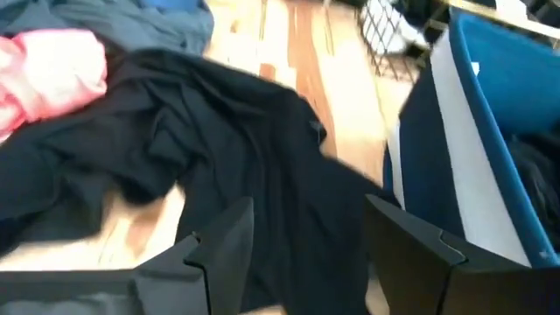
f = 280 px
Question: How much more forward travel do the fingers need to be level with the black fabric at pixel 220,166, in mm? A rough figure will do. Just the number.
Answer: 110

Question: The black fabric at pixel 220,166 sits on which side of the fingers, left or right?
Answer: left

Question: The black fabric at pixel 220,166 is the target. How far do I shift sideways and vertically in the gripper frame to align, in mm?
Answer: left by 62; down by 29

